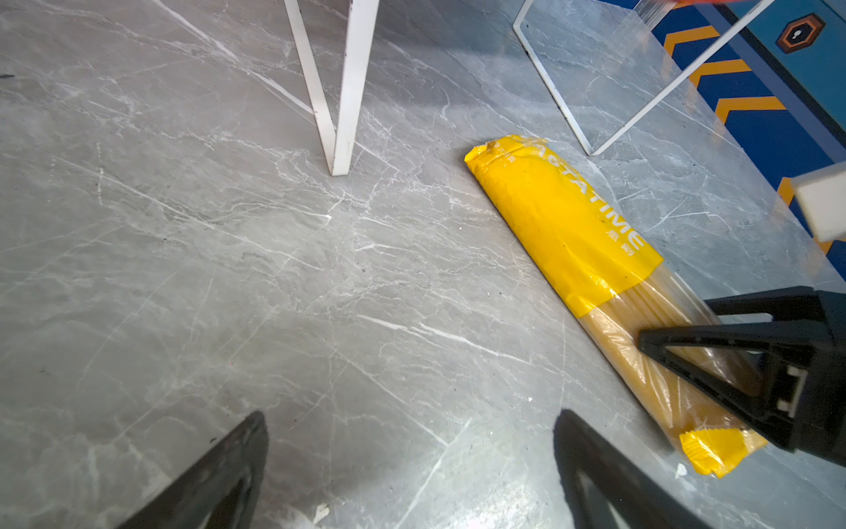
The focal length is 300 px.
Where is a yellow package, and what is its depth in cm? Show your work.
Pixel: (624, 294)
Edge pixels: (582, 325), (661, 264)
Apparent span = √((661 − 582)² + (325 − 264)²) = 100 px
Physical span ≈ 7.4 cm
Depth = focal length × physical span ÷ apparent span = 300 × 7.4 ÷ 100 = 22.2 cm
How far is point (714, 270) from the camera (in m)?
0.322
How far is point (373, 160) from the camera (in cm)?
23.4
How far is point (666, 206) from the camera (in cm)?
34.2
